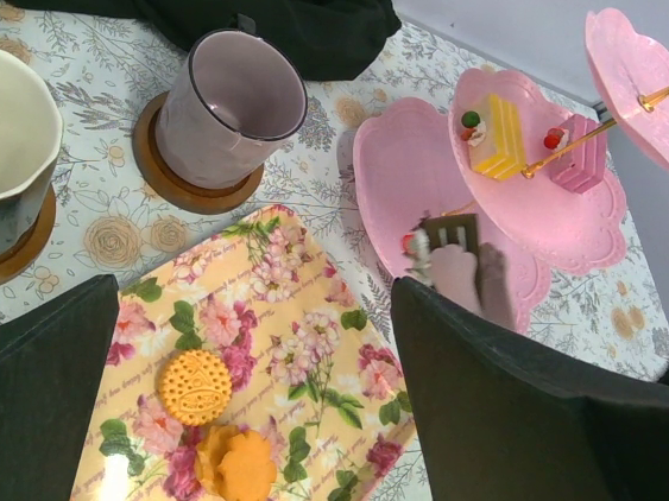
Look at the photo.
- To centre the pink cake at (580, 165) by trimming the frame, which side should I trim, right or left?
- Left.
- If the image were flipped left-to-right, on which side of the cream-lined dark mug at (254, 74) would the pink cake at (580, 165) be, right or left?
- Left.
- To line the yellow cake at (496, 151) up vertically with the cream-lined dark mug in the picture, must the yellow cake at (496, 151) slide to the right?
- No.
